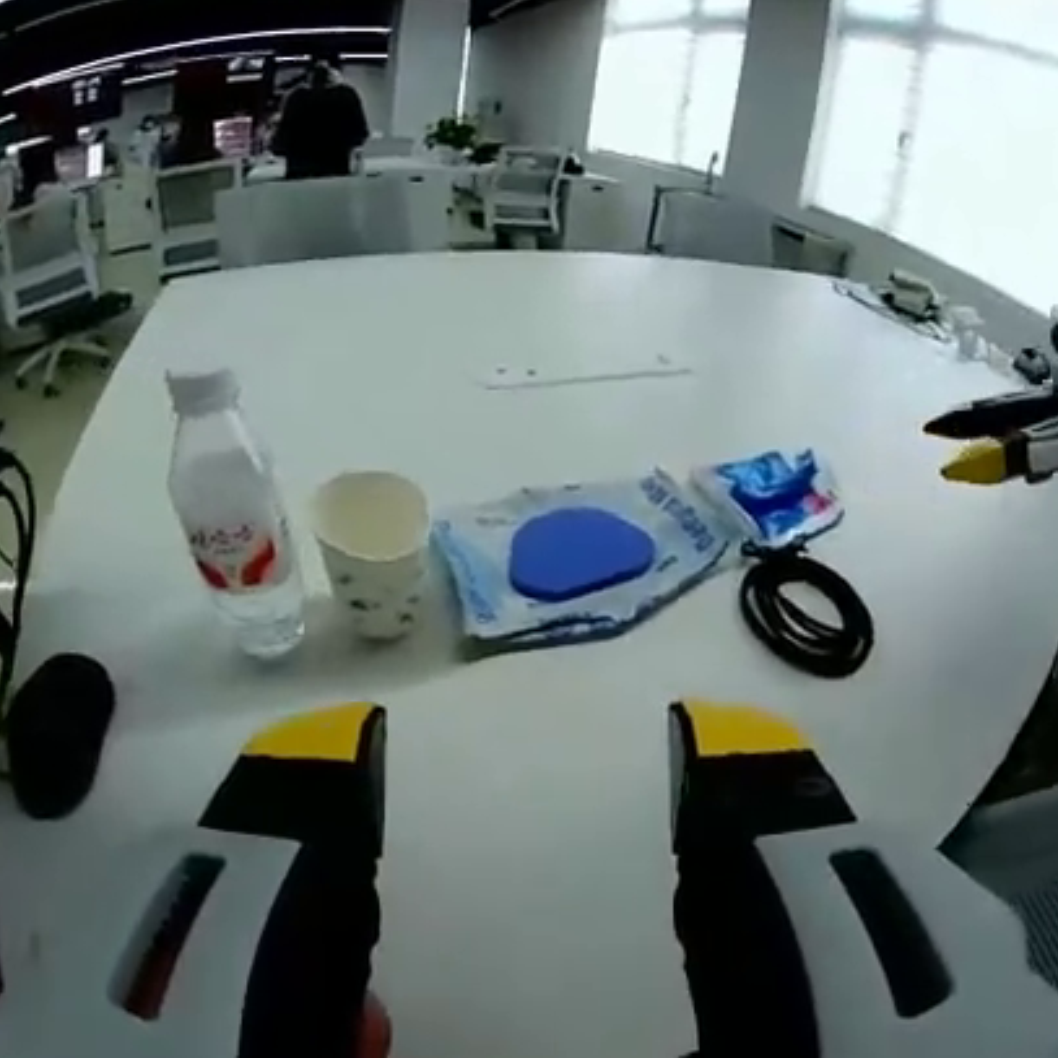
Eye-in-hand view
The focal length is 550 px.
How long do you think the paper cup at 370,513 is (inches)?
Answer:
3.8 inches
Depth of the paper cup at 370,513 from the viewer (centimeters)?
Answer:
31.0 centimeters
